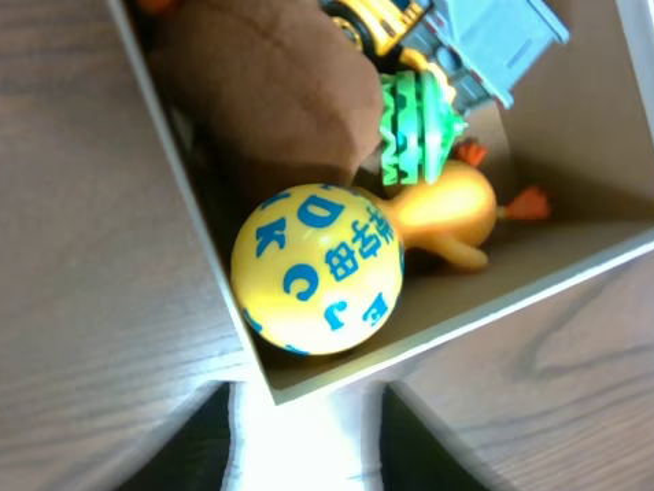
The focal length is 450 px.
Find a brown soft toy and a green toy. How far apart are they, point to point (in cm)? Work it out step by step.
Brown soft toy: pixel (259, 67), depth ≈ 16.1 cm
Green toy: pixel (421, 122), depth ≈ 19.5 cm
Offset in the image plane ≈ 6.9 cm
Depth offset = 19.5 − 16.1 = 3.4 cm
Straight-line distance = √(offset in the image plane² + depth offset²) = √(6.9² + 3.4²) = 7.7 cm
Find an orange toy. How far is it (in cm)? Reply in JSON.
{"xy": [442, 213], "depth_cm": 21.4}
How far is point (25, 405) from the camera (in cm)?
23.2
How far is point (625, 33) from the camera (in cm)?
17.5
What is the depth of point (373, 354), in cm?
15.6
